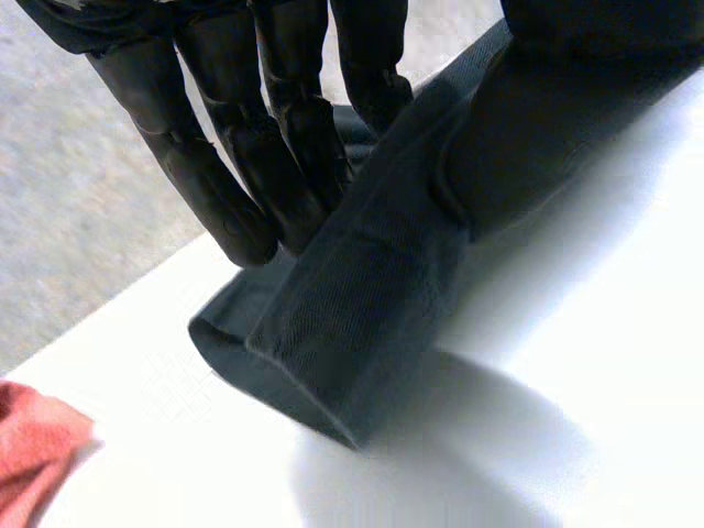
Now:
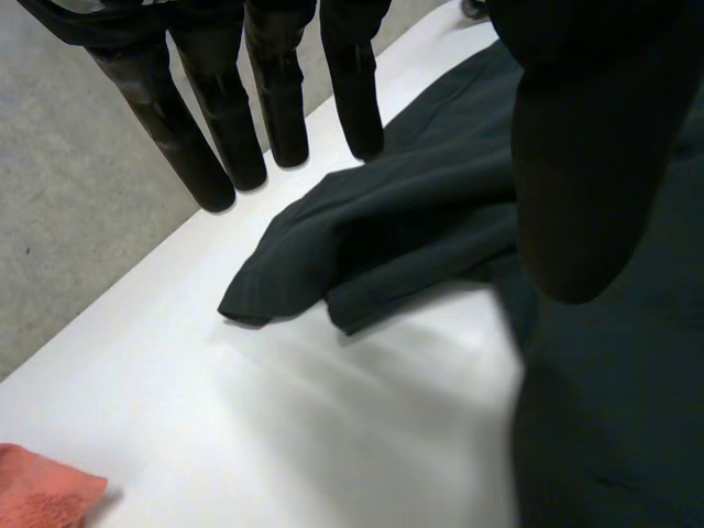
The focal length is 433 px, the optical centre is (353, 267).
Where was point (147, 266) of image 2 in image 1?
[188, 253]
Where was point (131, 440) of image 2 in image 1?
[133, 395]
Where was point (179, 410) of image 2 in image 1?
[182, 370]
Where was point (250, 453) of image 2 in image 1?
[234, 409]
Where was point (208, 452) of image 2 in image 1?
[197, 407]
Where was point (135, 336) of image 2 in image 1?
[162, 308]
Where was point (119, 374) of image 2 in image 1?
[139, 340]
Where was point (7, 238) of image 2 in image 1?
[67, 214]
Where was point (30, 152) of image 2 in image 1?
[97, 137]
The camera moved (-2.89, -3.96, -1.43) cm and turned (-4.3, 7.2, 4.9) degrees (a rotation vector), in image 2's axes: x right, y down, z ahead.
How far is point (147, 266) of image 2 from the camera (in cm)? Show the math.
Match in image 1: (188, 253)
Lens distortion: small
Corrected for the turn = (188, 253) rotated by (4.3, -7.2, -4.9) degrees = (119, 236)
Shift in y = 236 - 266 = -30 px
Pixels from centre = 236 - 267 = -31 px
Depth = (focal length · move down - pixels from centre · move ahead) / shift = (433 · (-3.96) - (-31) · (-1.43)) / (-30) = (-1714.68 - 44.33) / (-30) = -1759.01 / (-30) = 58.6 cm
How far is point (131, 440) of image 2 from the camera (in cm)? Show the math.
Match in image 1: (133, 395)
Lens distortion: small
Corrected for the turn = (133, 395) rotated by (4.3, -7.2, -4.9) degrees = (77, 390)
Shift in x = 77 - 131 = -54 px
Pixels from centre = 77 - 353 = -276 px
Depth = (focal length · move right - pixels from centre · move ahead) / shift = (433 · (-2.89) - (-276) · (-1.43)) / (-54) = (-1251.37 - 394.68) / (-54) = -1646.05 / (-54) = 30.5 cm
